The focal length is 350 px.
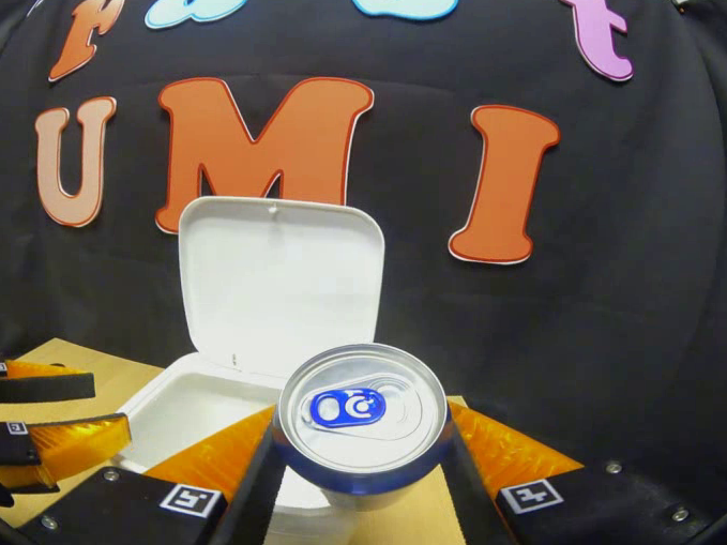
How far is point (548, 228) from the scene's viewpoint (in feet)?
1.829

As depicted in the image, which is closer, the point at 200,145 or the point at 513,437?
the point at 513,437

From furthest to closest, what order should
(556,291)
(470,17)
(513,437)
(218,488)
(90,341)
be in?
(90,341), (556,291), (470,17), (513,437), (218,488)

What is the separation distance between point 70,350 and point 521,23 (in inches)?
53.13

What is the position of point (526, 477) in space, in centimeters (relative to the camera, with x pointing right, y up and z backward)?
(5.0, -7.2, -7.9)

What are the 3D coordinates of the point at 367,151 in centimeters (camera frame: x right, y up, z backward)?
(0.8, 21.5, -50.9)

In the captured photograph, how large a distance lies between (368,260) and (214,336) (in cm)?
19.2

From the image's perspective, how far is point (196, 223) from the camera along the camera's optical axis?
0.292 meters

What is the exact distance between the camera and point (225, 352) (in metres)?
0.340

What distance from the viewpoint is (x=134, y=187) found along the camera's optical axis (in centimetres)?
52.4

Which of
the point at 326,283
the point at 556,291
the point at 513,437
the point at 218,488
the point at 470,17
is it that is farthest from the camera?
the point at 556,291

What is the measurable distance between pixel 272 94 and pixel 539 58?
468 mm

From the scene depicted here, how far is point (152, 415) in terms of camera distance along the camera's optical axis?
25.1cm

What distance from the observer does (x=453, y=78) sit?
0.454m

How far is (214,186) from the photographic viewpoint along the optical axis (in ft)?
1.723

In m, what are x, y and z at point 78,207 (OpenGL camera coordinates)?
(-0.609, 0.153, -0.532)

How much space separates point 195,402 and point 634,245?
0.828 metres

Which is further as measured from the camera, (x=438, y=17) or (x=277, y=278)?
(x=438, y=17)

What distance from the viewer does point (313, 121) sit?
0.483m

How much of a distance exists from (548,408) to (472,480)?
786 millimetres

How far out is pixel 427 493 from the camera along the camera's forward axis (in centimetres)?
44.9

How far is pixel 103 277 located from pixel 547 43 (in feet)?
3.446
